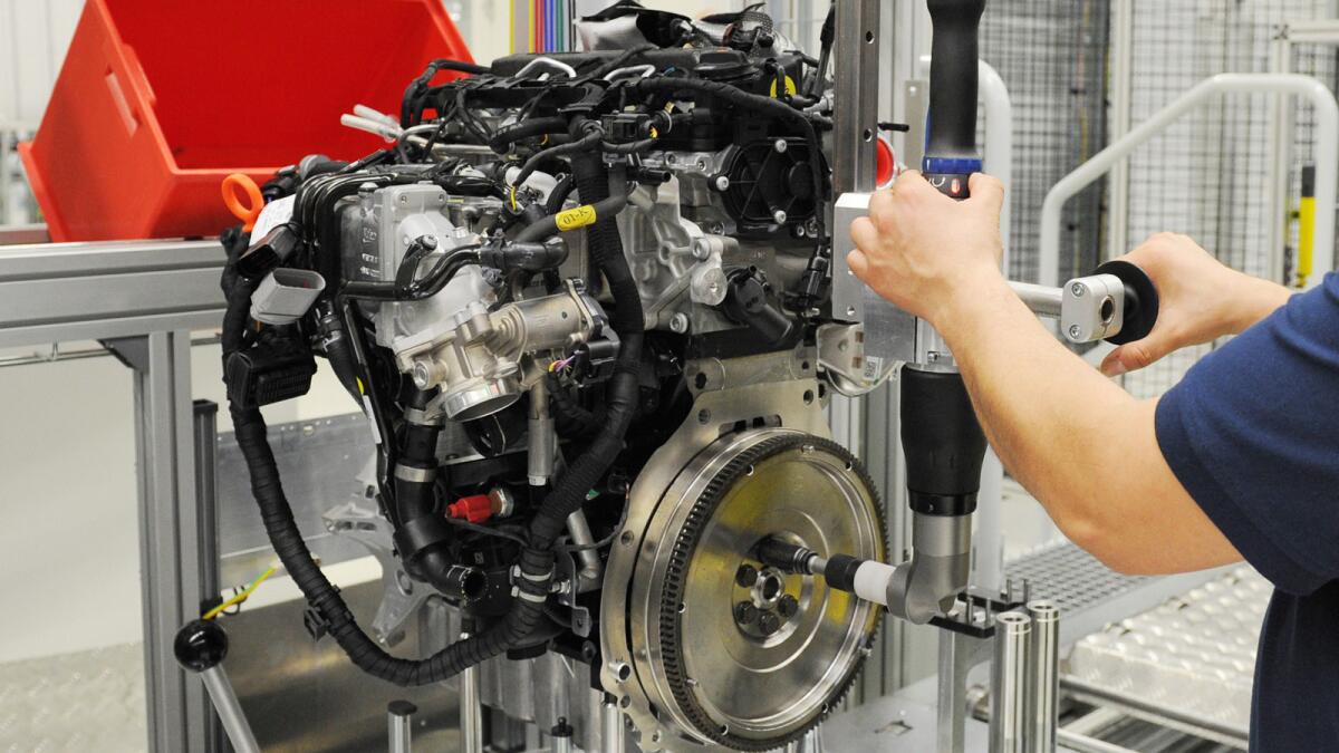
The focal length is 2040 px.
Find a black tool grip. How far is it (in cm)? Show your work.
Location: (940, 444)
Edge pixels: (931, 372), (950, 514)
Apparent size = √((950 - 931)² + (514 - 372)²) = 143 px
Physical size ≈ 10.0 cm
Distance = focal length · physical size / apparent size = 2040 · 10.0 / 143 = 142.7 cm
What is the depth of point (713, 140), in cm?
150.8
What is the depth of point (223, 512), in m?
1.802
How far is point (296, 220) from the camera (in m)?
1.502
